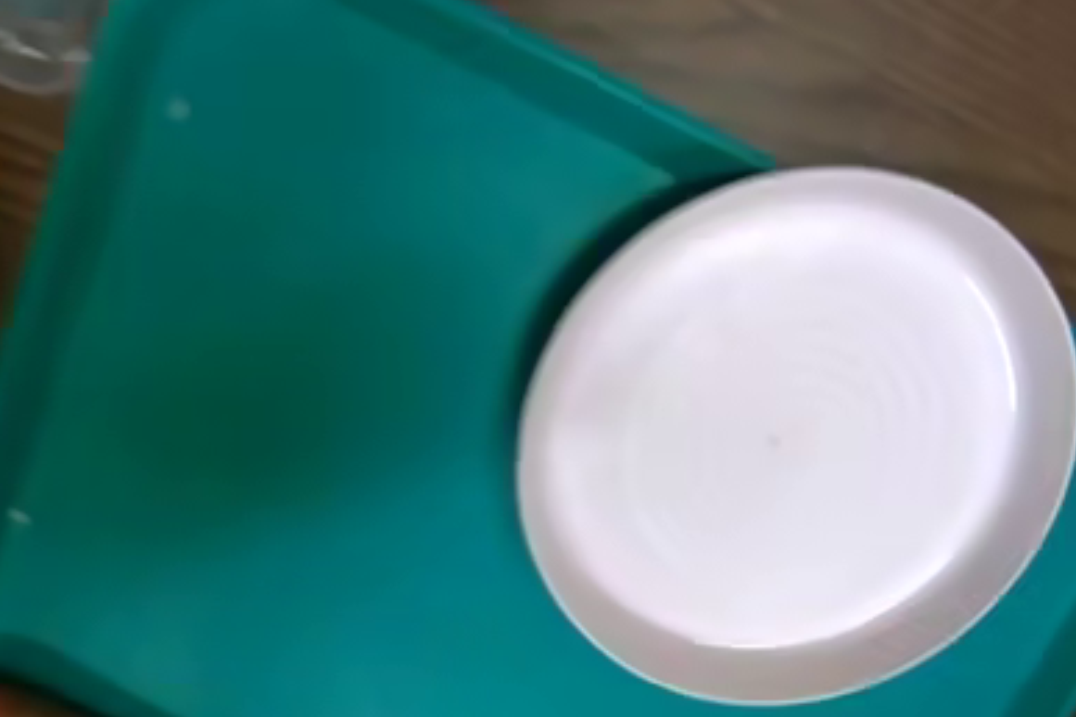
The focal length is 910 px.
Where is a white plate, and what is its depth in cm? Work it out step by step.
Location: (802, 412)
Edges: (593, 640), (1002, 231)
Apparent span = √((1002 - 593)² + (640 - 231)²) = 578 px
Physical span ≈ 19.1 cm
Depth = focal length · physical span / apparent span = 910 · 19.1 / 578 = 30.1 cm
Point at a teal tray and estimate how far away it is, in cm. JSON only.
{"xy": [357, 176], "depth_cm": 27.9}
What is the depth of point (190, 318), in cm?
28.6
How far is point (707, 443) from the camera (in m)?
0.32
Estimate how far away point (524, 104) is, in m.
0.28
